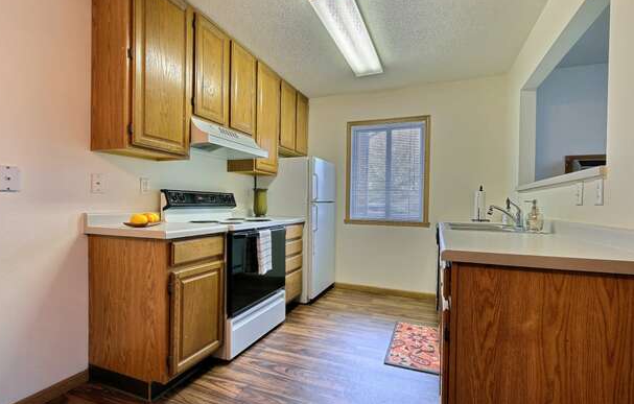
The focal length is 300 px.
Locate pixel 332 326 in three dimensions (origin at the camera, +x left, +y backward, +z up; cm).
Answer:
(-14, -256, -108)

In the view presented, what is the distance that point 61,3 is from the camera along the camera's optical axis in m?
1.66

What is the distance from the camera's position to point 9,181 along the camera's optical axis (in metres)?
1.47

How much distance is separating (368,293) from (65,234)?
283 cm

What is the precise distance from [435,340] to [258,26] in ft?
9.23

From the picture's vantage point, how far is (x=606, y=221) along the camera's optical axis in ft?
3.85

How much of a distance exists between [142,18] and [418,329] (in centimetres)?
295

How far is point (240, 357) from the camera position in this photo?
2060mm

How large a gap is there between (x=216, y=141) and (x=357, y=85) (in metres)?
1.92

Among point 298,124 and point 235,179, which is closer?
point 235,179

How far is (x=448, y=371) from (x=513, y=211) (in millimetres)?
2403

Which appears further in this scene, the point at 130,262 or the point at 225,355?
the point at 225,355

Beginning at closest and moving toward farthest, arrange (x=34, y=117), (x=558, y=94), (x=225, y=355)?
(x=34, y=117), (x=225, y=355), (x=558, y=94)

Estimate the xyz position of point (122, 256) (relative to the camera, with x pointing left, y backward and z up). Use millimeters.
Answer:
(1066, -1665, -300)

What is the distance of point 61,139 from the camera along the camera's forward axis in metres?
1.67

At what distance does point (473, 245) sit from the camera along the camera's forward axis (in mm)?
988

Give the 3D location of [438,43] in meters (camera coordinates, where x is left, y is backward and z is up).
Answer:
(-1.01, -2.47, 1.32)

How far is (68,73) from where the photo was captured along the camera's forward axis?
1698mm

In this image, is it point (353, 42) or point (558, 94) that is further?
point (558, 94)

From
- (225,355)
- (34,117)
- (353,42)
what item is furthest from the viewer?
(353,42)

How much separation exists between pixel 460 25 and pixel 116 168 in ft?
8.57

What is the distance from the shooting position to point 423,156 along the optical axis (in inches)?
133

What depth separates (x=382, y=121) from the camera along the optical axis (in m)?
3.52
